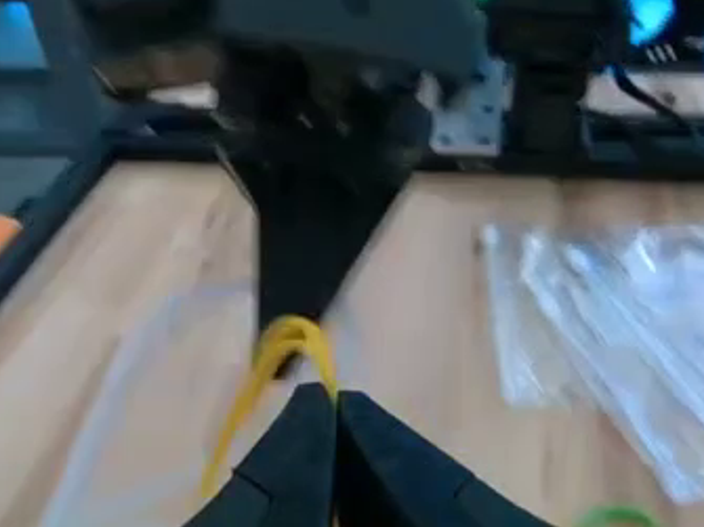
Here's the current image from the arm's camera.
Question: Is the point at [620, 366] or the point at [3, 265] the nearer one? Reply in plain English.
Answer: The point at [620, 366] and the point at [3, 265] differ in depth, and the closer of them is the point at [620, 366].

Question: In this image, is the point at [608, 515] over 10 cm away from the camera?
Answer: yes

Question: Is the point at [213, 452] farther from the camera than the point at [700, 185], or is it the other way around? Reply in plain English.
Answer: Of the point at [213, 452] and the point at [700, 185], the camera is farther from the point at [700, 185].

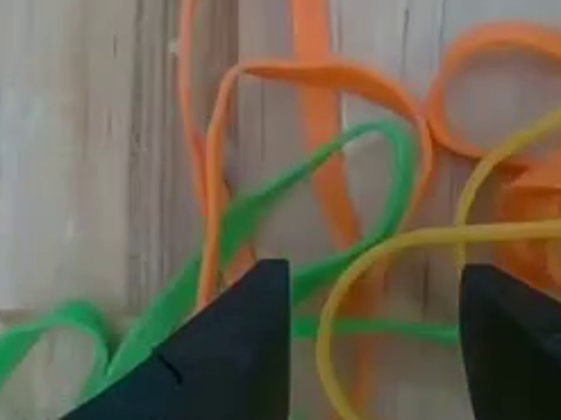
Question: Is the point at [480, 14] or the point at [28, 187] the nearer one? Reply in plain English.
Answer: The point at [480, 14] and the point at [28, 187] differ in depth, and the closer of them is the point at [480, 14].

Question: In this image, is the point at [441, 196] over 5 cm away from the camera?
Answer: yes

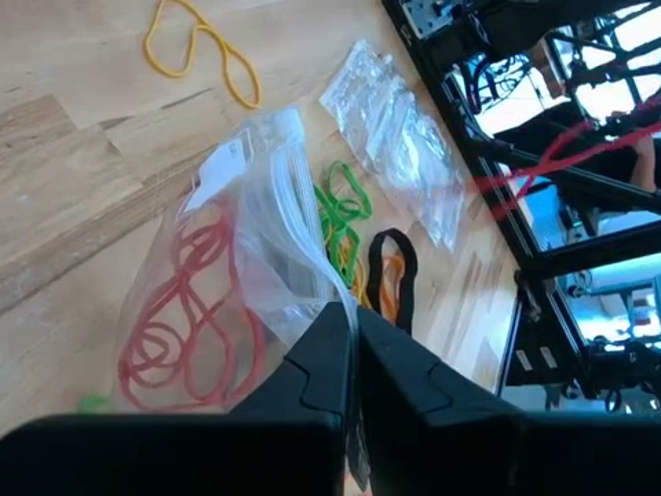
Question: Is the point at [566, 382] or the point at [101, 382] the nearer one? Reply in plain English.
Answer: The point at [566, 382] and the point at [101, 382] differ in depth, and the closer of them is the point at [101, 382].

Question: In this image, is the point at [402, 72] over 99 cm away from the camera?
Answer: no

